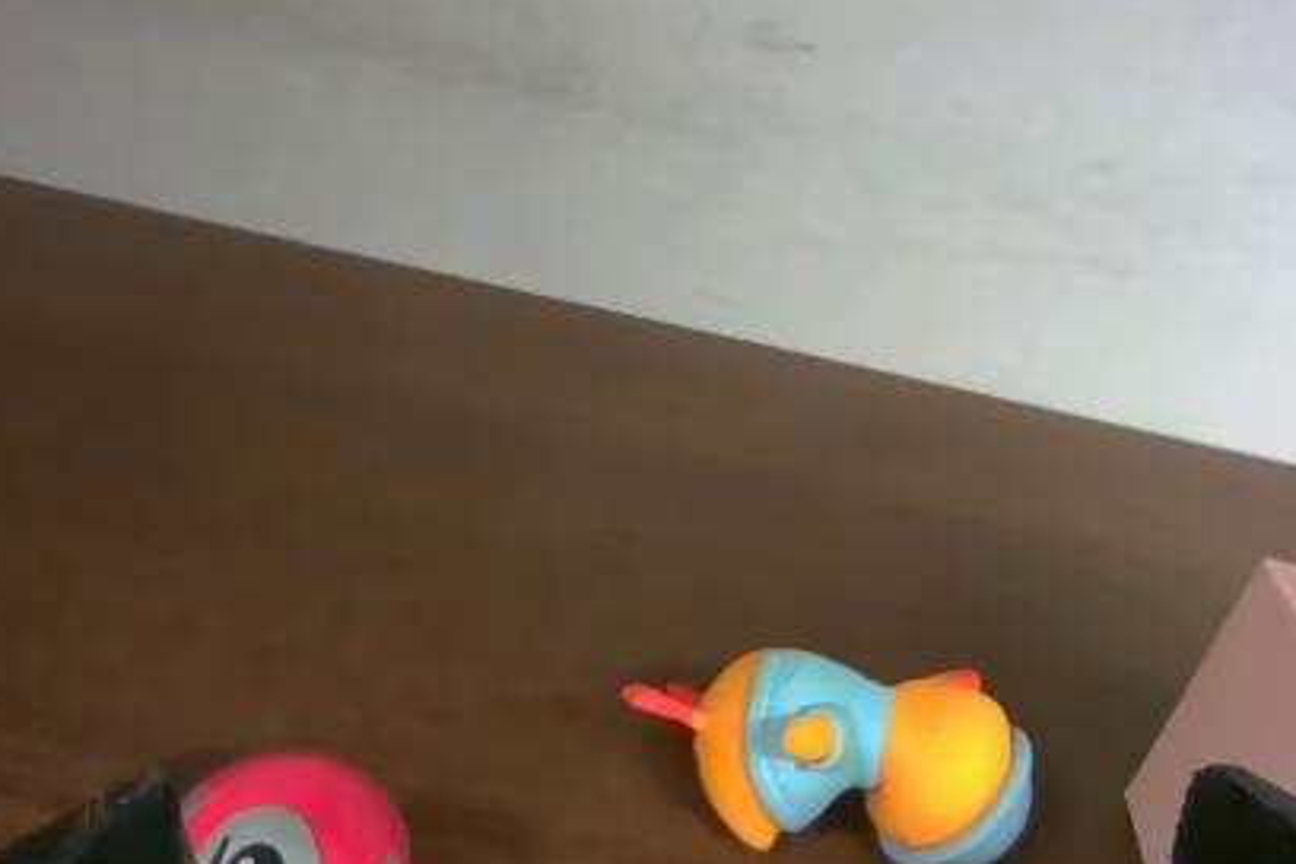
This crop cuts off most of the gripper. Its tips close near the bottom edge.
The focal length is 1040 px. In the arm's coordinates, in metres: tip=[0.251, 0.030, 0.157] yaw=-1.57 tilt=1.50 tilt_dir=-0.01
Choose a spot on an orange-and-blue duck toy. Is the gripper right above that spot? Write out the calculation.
Orange-and-blue duck toy: pixel (808, 732)
Where the gripper would land: below the image
Offset right in the image ~ 0.055 m
Offset up in the image ~ 0.142 m
Image right, in the arm's axes = (cos(yaw), sin(yaw)) = (cos(-1.57), sin(-1.57)) = (0.001, -1.000)
Image up, in the arm's axes = (-sin(yaw), cos(yaw)) = (1.000, 0.001)
Move = offset right * image right + offset up * image up = 0.055 * (0.001, -1.000) + 0.142 * (1.000, 0.001) = (0.142, -0.055) m
Target = tip + move = (0.251, 0.030) + (0.142, -0.055) = (0.393, -0.025) m
Length of the move = sqrt(0.142**2 + (-0.055)**2) = 0.152 m
Lined up (within 0.02 m)? 0.152 >= 0.02, so no
